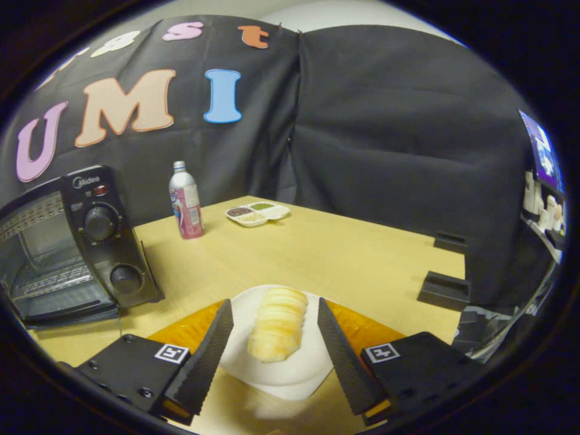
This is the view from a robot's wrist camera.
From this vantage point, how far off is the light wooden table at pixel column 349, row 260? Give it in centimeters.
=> 29.8
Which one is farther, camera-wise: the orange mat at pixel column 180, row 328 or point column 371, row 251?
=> point column 371, row 251
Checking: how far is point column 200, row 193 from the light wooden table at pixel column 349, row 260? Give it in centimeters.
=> 60.8
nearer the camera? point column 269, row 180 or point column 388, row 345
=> point column 388, row 345
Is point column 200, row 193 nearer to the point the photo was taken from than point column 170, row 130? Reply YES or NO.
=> NO
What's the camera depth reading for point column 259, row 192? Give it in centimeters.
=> 88.5
